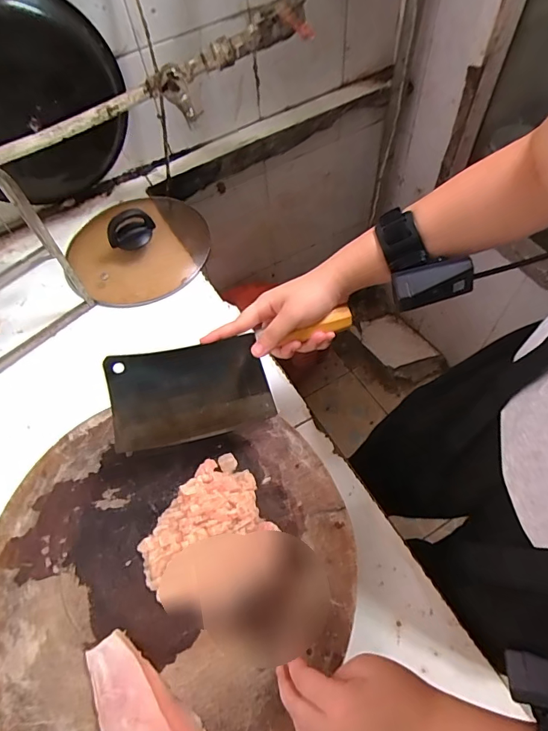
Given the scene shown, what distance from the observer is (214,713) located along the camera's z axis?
384 mm

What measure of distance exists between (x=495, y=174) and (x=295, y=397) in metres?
0.331

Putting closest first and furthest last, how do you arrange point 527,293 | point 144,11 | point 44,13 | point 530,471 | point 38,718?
point 530,471 → point 38,718 → point 44,13 → point 144,11 → point 527,293

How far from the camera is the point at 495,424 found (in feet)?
1.273

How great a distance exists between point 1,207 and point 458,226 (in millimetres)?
738

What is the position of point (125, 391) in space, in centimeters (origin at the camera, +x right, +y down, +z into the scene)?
(-15.2, 2.7, 44.2)

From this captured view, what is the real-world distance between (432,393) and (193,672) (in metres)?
0.395

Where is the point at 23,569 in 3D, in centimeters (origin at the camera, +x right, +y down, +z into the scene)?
(-26.4, 21.5, 45.2)

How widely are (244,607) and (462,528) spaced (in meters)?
0.234

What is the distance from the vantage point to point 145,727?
1.169 feet

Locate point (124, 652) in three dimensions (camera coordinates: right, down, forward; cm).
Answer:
(-13.9, 26.7, 39.8)

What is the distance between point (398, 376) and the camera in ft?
4.527

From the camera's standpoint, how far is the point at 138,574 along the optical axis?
0.444m

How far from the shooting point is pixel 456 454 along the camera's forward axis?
446 millimetres

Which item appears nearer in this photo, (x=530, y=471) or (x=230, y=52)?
(x=530, y=471)

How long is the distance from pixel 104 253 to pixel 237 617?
0.574m

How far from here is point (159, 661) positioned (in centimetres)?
40.9

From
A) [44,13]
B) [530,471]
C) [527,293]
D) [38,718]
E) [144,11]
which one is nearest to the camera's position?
[530,471]

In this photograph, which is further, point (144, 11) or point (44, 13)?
point (144, 11)

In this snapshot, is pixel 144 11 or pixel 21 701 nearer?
pixel 21 701

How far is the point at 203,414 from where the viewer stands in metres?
0.465

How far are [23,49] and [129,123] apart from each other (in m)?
0.199

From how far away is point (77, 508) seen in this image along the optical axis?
48.2cm
